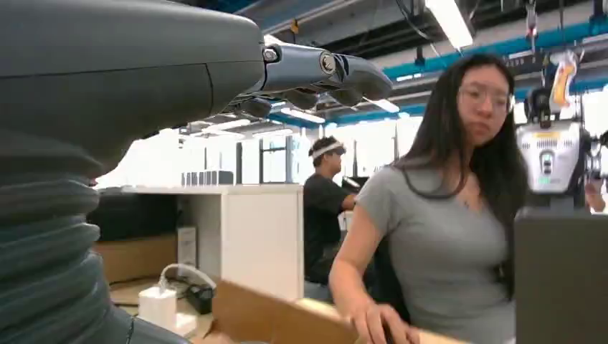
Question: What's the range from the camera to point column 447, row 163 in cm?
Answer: Around 69.6 cm

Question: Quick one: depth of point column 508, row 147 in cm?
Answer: Around 70.1 cm

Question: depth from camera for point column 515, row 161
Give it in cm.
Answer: Around 69.7 cm

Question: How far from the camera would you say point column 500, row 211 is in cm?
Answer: Around 68.2 cm

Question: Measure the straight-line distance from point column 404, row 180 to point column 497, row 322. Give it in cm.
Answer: Around 35.5 cm

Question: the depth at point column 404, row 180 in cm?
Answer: Around 69.9 cm

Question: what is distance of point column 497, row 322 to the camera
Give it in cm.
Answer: Around 64.4 cm

